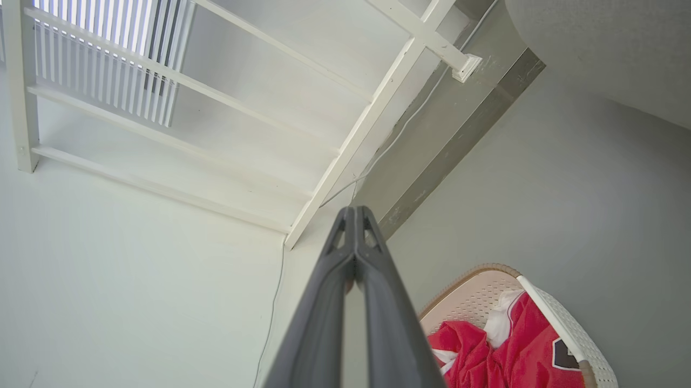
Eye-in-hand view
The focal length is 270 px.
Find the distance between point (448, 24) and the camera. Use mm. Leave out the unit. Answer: 795
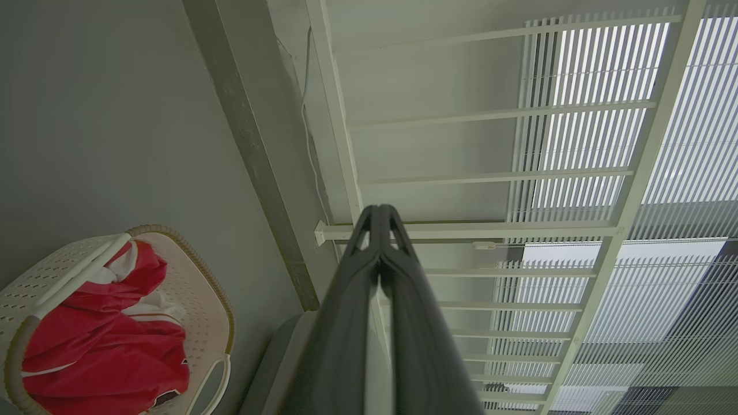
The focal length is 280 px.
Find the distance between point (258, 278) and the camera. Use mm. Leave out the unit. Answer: 773
